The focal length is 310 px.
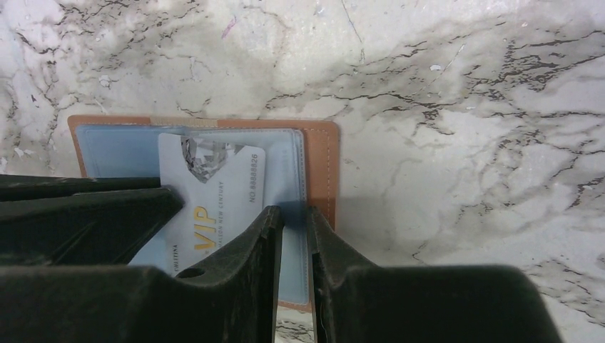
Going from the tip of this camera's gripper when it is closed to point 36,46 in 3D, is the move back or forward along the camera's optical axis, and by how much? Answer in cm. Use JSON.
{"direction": "forward", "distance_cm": 2.6}

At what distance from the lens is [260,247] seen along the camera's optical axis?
93mm

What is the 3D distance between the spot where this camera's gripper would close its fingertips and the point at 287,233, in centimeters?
1.5

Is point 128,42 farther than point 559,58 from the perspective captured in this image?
Yes

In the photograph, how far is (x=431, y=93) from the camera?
0.400ft

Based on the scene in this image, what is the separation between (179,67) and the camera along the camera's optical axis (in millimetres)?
152

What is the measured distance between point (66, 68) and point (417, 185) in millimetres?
199

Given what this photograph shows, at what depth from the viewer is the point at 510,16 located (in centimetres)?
10.7

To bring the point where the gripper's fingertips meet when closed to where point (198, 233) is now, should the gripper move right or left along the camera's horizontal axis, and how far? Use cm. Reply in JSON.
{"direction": "left", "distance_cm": 5.2}

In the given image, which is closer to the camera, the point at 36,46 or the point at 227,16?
the point at 227,16

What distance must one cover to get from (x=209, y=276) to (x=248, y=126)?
9.5 centimetres

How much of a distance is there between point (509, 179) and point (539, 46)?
0.049 metres

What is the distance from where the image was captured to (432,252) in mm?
143

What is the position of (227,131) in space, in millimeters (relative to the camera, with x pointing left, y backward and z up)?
(38, -152, 21)

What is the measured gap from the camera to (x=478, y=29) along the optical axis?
0.364ft

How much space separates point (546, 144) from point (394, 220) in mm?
66

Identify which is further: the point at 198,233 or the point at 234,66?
the point at 198,233

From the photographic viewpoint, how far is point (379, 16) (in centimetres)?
11.9

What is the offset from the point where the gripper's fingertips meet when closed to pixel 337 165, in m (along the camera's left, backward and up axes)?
(-0.020, 0.006, 0.022)

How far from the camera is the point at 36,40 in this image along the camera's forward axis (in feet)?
0.570

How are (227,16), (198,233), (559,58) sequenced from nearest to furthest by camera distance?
(559,58), (227,16), (198,233)

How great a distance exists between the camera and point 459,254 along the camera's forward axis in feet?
0.456

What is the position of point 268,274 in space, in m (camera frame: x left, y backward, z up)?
(0.012, -0.100, -0.033)

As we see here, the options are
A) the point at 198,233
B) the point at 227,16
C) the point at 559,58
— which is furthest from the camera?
the point at 198,233

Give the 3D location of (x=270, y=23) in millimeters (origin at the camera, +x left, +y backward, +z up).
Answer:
(15, -132, 64)

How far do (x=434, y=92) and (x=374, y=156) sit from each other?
0.035 meters

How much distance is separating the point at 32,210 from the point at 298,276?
0.392 ft
